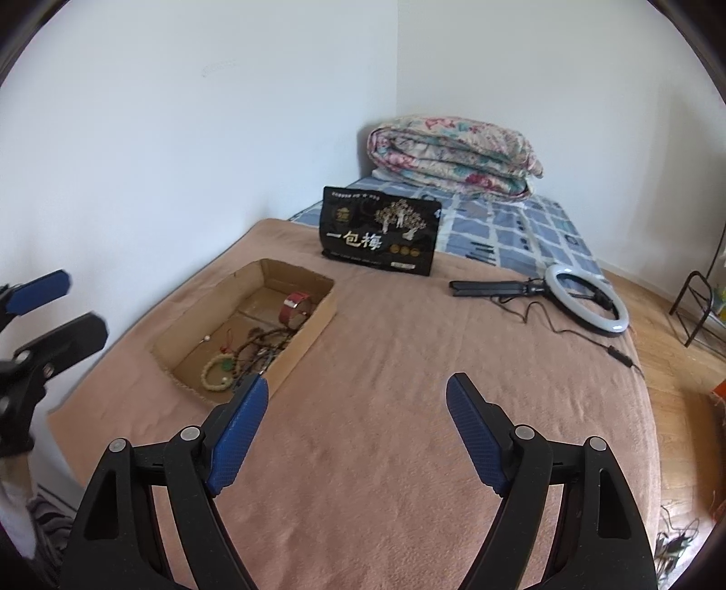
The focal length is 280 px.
which is nearer, the point at x=344, y=105 or the point at x=193, y=104 The point at x=193, y=104.
Need to know the nearer one: the point at x=536, y=227 or the point at x=550, y=409. The point at x=550, y=409.
Identify whichever of the point at x=303, y=199 and the point at x=302, y=398 lies farther from the camera. The point at x=303, y=199.
Please verify whether the lens is less than 10 cm from the point at x=359, y=432. Return a boolean. False
I'm wondering how far the point at x=550, y=409 is from the point at x=536, y=227. Give it in centimetres. 79.5 cm.
how far the point at x=302, y=398 from the point at x=344, y=105
Give it in centimetres. 103.8 cm.
